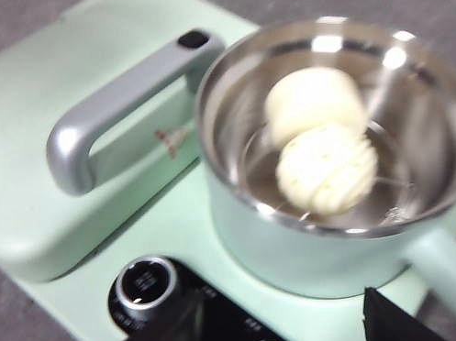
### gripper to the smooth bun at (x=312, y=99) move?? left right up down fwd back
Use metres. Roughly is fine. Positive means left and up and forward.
-0.02, 0.04, 0.15

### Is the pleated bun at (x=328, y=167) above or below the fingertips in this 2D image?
above

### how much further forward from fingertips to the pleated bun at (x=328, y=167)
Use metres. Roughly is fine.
0.11

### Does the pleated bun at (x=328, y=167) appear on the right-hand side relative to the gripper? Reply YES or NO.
YES

